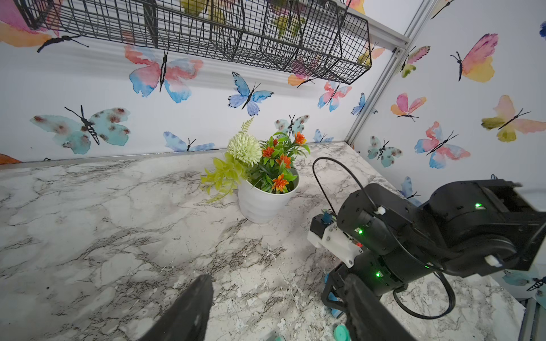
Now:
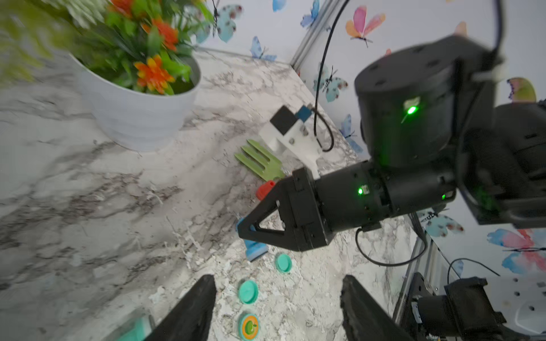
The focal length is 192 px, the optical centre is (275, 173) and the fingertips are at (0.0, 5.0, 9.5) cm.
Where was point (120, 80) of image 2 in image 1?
[263, 187]
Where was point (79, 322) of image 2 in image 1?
[245, 333]
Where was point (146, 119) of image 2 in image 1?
[269, 205]
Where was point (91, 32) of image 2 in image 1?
[253, 167]
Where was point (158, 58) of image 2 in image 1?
[282, 174]
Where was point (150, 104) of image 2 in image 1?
[276, 198]
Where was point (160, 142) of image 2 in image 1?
[272, 217]
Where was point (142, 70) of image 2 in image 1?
[275, 182]
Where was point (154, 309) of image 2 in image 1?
[281, 334]
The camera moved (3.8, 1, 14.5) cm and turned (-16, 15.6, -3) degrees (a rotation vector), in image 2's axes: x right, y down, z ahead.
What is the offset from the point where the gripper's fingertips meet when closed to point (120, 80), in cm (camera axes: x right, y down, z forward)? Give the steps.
In image 1: (263, 187)
Lens distortion: small
Without the rotation = (263, 187) rotated by (16, -15.6, 3) degrees = (208, 130)
Disparity in x = 208 - 120 = 88 px
Pixels from centre = 208 - 275 = -67 px
Depth = (focal length * move right - pixels from centre * move ahead) / disparity = (192 * 3.8 - (-67) * 14.5) / 88 = (729.6 - (-971.5)) / 88 = 1701.1 / 88 = 19.3 cm
Right of the camera ~ -15.7 cm
Down from the camera ~ -8.9 cm
Offset = (right, down, depth) - fingertips = (-15.7, -8.9, 19.3) - (0.0, 5.0, 9.5) = (-15.7, -13.9, 9.8) cm
Between the fingers? no
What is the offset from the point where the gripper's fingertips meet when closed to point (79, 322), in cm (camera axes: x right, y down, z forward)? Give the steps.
In image 1: (245, 333)
Lens distortion: small
Without the rotation = (245, 333) rotated by (16, -15.6, 3) degrees = (191, 263)
Disparity in x = 191 - 79 = 112 px
Pixels from centre = 191 - 275 = -84 px
Depth = (focal length * move right - pixels from centre * move ahead) / disparity = (192 * 3.8 - (-84) * 14.5) / 112 = (729.6 - (-1218)) / 112 = 1947.6 / 112 = 17.4 cm
Right of the camera ~ -17.9 cm
Down from the camera ~ 12.7 cm
Offset = (right, down, depth) - fingertips = (-17.9, 12.7, 17.4) - (0.0, 5.0, 9.5) = (-17.9, 7.7, 7.9) cm
Between the fingers? no
